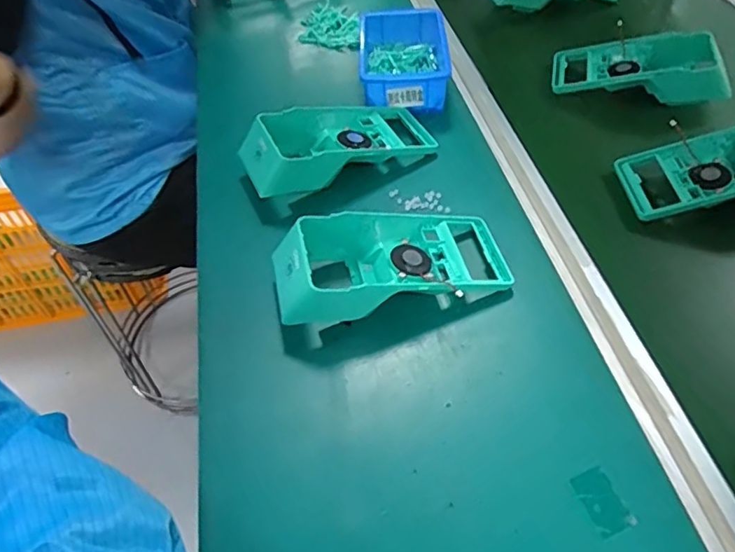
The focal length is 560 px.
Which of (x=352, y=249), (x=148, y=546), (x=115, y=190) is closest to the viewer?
(x=148, y=546)

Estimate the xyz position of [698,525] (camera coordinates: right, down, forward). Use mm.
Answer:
(208, 156, 348)

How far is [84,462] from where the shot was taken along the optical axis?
307 millimetres

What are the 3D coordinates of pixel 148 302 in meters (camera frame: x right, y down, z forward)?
(-0.516, 0.061, 1.335)

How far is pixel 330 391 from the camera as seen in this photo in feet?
1.37

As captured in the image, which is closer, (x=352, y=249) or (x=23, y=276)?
(x=352, y=249)

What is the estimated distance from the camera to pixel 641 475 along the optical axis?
365 mm

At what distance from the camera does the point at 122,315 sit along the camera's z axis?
4.386 feet

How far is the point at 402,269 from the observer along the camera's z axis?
0.45m

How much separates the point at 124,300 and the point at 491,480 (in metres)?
1.15

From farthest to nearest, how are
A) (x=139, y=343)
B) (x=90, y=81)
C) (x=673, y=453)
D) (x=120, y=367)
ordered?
(x=139, y=343) → (x=120, y=367) → (x=90, y=81) → (x=673, y=453)

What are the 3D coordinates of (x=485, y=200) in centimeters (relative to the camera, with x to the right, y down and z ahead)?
(11.2, -7.2, 52.7)

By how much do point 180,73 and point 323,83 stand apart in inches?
7.46

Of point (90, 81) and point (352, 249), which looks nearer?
point (352, 249)

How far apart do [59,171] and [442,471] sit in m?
0.60

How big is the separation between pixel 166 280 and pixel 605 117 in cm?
99.0

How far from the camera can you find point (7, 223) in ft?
3.64

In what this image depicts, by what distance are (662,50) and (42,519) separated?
727 mm

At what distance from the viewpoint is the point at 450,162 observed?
564 millimetres

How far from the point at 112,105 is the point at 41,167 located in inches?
4.54

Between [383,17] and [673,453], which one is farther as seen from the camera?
[383,17]

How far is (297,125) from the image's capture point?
22.60 inches

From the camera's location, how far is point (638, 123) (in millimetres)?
700
